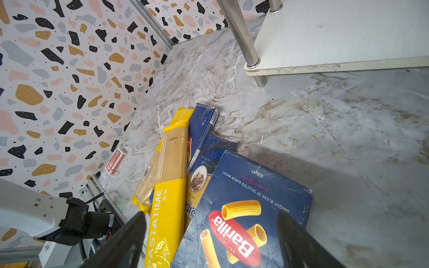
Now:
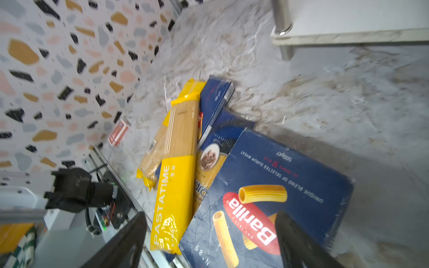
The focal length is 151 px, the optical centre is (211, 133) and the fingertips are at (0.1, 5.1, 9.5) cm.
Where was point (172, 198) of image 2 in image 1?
[164, 222]
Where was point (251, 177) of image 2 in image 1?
[231, 195]
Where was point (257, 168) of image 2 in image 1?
[236, 185]
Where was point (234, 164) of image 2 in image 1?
[217, 183]
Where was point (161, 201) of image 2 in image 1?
[154, 225]
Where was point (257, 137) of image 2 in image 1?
[235, 157]
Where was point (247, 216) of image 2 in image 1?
[229, 231]
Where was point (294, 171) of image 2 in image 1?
[266, 186]
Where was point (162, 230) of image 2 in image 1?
[155, 254]
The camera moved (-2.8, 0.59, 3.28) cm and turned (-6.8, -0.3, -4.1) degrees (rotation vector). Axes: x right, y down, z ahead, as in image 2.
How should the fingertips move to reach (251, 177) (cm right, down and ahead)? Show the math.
Match in image 1: (231, 195)
Lens distortion: small
Corrected for the turn = (231, 195) rotated by (6.8, 0.3, 4.1) degrees = (227, 176)
Disparity in x = 227 - 251 = -24 px
Pixels from centre = 227 - 211 = 16 px
Depth = (focal length · move right - pixels from centre · move ahead) / disparity = (151 · (-2.8) - 16 · 3.28) / (-24) = (-422.8 - 52.48) / (-24) = -475.28 / (-24) = 19.8 cm
Right of the camera ≈ 5.3 cm
Down from the camera ≈ 5.4 cm
From the fingertips = (right, down, depth) - fingertips = (5.3, 5.4, 19.8) - (0.1, 5.1, 9.5) = (5.2, 0.3, 10.3) cm
Is that point where the fingertips would close? no
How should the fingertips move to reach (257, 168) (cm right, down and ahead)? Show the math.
Match in image 1: (236, 185)
Lens distortion: small
Corrected for the turn = (236, 185) rotated by (6.8, 0.3, 4.1) degrees = (233, 167)
Disparity in x = 233 - 257 = -24 px
Pixels from centre = 233 - 211 = 22 px
Depth = (focal length · move right - pixels from centre · move ahead) / disparity = (151 · (-2.8) - 22 · 3.28) / (-24) = (-422.8 - 72.16) / (-24) = -494.96 / (-24) = 20.6 cm
Right of the camera ≈ 6.3 cm
Down from the camera ≈ 4.4 cm
From the fingertips = (right, down, depth) - fingertips = (6.3, 4.4, 20.6) - (0.1, 5.1, 9.5) = (6.2, -0.7, 11.1) cm
Is that point where the fingertips would close? no
